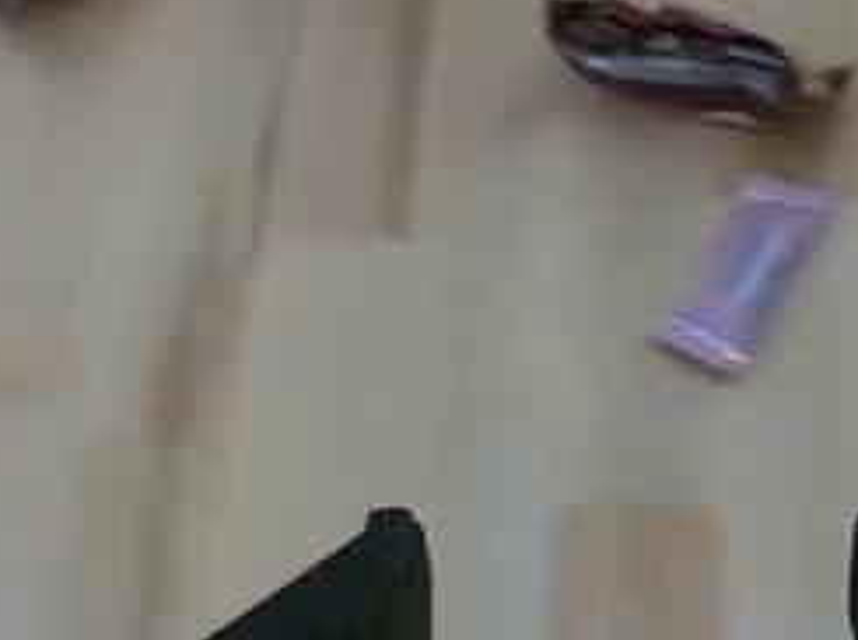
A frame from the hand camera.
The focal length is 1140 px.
[request] Pulling the purple candy @ (744, 278) toward the side edge of the photo it's closest to: right or left?
[reply] Right
[request] Gust hitting the purple candy @ (744, 278) on its outward-facing side: would it move right or left in the photo?
[reply] Left
